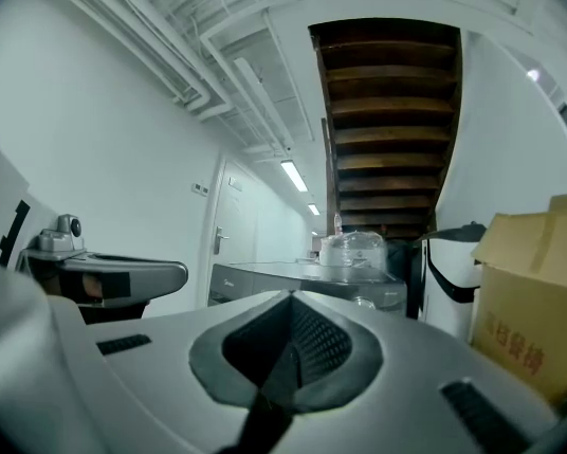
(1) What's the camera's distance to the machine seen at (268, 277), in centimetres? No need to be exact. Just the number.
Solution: 42
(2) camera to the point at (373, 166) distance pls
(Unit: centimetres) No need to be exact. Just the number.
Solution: 138
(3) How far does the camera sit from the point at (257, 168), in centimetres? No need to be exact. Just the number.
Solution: 265
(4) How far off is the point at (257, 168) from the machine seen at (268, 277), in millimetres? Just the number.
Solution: 2543
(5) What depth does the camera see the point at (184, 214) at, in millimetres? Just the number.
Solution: 1432
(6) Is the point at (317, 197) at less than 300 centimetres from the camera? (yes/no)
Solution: No
